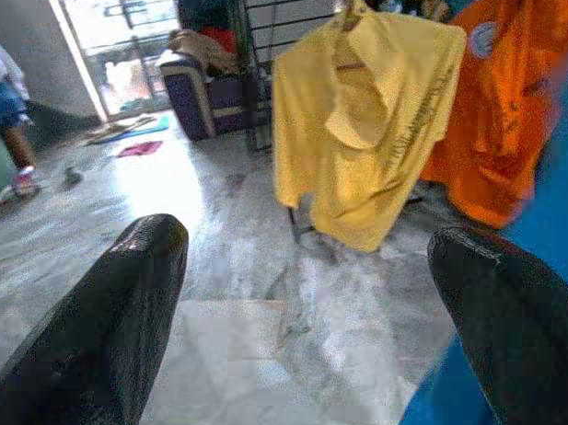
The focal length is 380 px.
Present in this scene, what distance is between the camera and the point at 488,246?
0.079 m

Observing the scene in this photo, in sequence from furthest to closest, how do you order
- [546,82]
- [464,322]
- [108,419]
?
1. [546,82]
2. [464,322]
3. [108,419]

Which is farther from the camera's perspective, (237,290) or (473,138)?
(237,290)

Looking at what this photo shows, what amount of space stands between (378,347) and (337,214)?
1.125 ft

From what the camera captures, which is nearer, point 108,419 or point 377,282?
point 108,419

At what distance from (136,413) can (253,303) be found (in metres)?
1.043

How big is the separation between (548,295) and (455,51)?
694 mm

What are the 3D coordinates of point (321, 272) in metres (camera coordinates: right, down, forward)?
(0.117, 0.188, 1.161)

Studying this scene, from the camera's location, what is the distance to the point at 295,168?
3.025 feet

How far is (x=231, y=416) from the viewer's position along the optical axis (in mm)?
816

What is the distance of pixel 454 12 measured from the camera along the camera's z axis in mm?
1166

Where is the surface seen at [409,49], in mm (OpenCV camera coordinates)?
(228, -297, 672)

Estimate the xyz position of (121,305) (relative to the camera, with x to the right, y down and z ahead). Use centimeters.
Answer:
(-2.8, 1.6, 6.5)

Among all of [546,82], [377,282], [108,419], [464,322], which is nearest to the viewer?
[108,419]

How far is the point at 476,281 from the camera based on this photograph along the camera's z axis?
0.256ft

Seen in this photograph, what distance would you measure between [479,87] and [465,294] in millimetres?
900

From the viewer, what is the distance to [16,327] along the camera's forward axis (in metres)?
1.135

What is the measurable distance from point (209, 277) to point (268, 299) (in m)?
0.233

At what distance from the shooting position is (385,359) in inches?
34.64

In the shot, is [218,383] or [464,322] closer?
[464,322]

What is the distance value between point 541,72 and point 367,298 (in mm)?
682

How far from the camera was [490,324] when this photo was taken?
0.075m

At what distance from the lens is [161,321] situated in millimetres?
82
